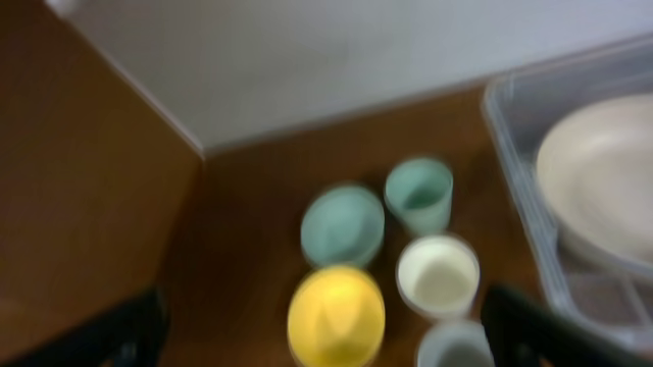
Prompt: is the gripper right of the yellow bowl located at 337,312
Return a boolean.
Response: False

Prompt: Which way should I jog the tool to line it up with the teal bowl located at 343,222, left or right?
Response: right

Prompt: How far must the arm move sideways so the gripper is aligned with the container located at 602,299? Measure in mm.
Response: right: 277

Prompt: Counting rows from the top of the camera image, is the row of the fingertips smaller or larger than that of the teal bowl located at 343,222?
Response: Larger

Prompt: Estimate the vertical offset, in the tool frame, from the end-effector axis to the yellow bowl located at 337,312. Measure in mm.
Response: down: 264

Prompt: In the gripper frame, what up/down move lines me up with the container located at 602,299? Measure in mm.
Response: down: 177

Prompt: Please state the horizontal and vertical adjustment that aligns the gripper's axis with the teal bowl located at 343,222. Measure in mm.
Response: right: 23; down: 201

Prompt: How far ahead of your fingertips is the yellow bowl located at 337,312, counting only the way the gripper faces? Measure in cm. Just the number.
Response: 23.9

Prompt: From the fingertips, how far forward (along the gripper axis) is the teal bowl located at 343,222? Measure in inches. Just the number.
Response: 13.9

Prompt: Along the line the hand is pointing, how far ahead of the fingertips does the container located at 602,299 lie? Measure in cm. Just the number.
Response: 17.5

